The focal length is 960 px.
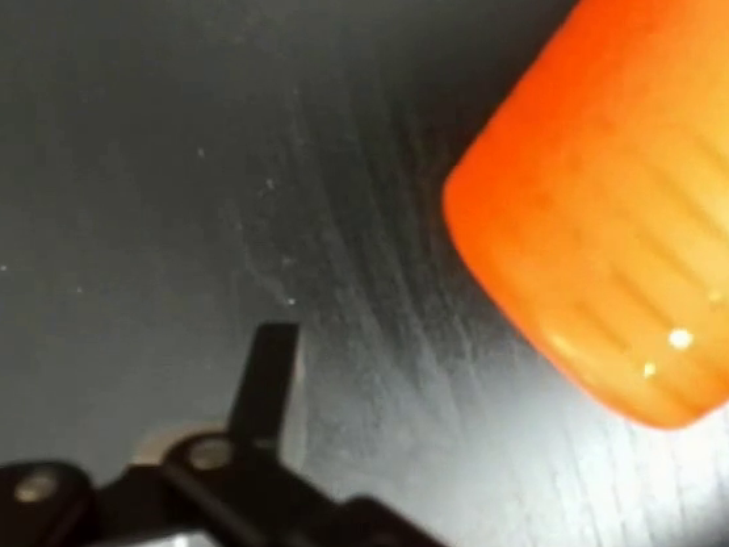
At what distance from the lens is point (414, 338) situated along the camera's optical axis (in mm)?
194

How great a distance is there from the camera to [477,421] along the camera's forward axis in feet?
0.641

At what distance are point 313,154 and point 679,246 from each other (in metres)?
0.082

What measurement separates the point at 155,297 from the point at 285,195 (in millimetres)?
34

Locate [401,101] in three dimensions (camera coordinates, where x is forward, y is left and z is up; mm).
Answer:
(187, -7, 33)

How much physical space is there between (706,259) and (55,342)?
12.9cm

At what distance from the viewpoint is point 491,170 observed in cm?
14.7

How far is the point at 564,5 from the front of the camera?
0.183 metres

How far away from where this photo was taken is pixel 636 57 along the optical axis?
12.9 centimetres

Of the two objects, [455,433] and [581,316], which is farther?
[455,433]

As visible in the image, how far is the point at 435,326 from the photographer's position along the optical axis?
0.193 meters

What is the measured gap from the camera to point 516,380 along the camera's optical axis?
7.63 inches

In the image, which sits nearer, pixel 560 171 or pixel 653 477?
pixel 560 171

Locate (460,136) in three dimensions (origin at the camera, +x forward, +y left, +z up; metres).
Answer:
(0.188, -0.019, 0.027)

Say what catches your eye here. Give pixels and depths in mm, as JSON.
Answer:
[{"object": "orange cup", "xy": [713, 167], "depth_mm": 125}]

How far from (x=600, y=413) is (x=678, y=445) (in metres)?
0.017

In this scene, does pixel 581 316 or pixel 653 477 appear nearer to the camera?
pixel 581 316

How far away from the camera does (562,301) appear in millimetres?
139
